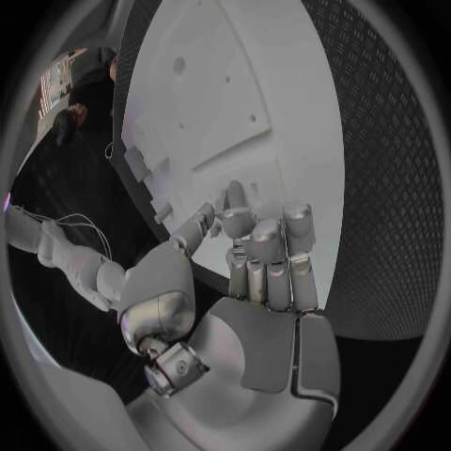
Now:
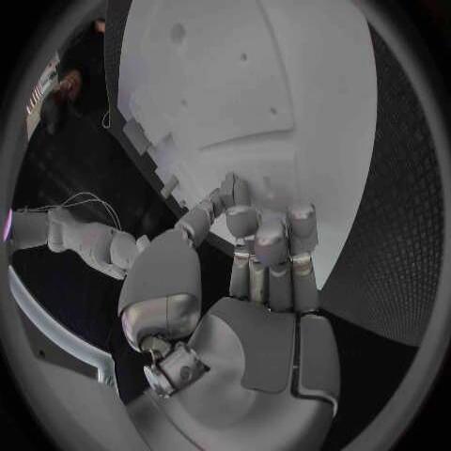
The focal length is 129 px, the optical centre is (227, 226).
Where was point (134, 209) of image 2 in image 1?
[127, 244]
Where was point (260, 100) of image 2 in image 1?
[242, 111]
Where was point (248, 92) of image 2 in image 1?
[232, 107]
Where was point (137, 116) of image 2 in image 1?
[138, 143]
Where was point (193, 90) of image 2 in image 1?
[189, 113]
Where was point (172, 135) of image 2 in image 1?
[169, 160]
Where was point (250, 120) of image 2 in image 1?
[235, 131]
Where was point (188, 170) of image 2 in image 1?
[181, 196]
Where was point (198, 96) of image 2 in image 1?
[193, 117]
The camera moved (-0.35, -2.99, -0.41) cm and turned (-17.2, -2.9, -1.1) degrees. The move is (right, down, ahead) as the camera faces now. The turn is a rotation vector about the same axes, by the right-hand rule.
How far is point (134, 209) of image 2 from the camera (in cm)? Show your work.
Match in image 1: (127, 244)
Lens distortion: too large to triangulate
Estimated depth ≈ 51.8 cm
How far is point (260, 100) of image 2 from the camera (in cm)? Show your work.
Match in image 1: (242, 111)
Lens distortion: too large to triangulate
Estimated depth ≈ 6.2 cm
